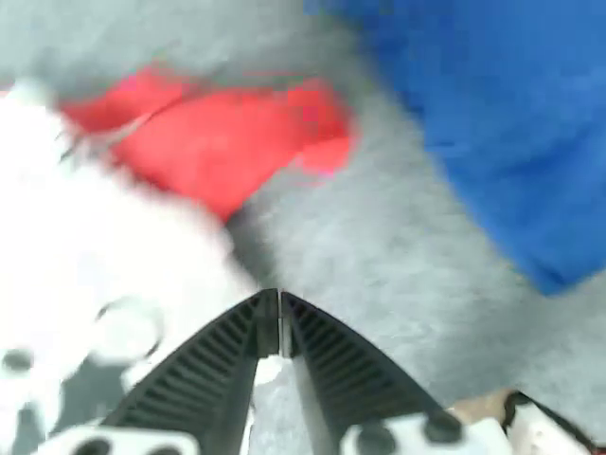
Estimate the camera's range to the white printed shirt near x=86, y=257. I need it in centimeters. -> 15.9 centimeters
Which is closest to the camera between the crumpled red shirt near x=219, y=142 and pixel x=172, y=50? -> The crumpled red shirt near x=219, y=142
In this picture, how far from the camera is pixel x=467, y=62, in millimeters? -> 193 millimeters
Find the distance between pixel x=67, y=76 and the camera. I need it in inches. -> 8.1 inches
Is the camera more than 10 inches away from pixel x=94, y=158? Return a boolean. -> False
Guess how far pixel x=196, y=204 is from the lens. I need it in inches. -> 7.5 inches
